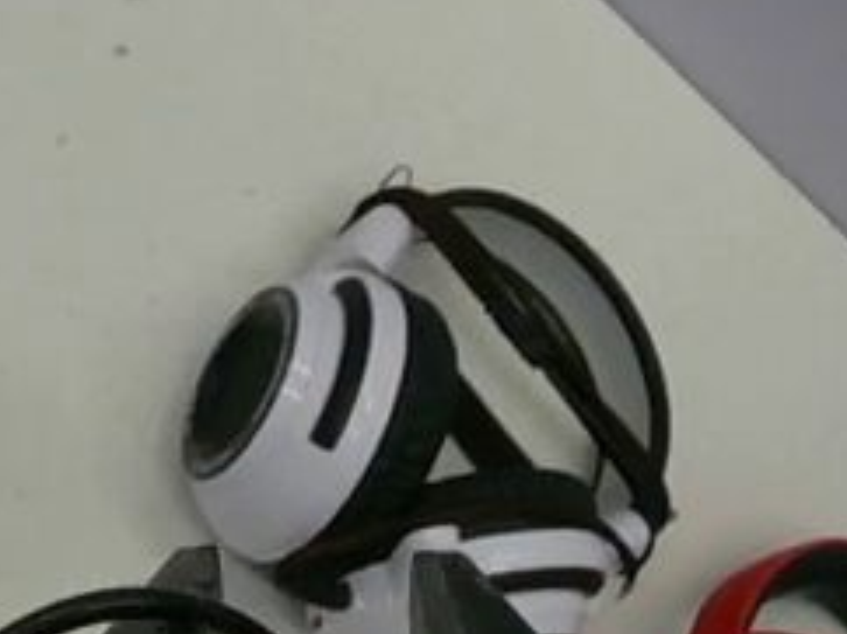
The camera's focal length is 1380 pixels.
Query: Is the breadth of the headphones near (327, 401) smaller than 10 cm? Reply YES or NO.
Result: NO
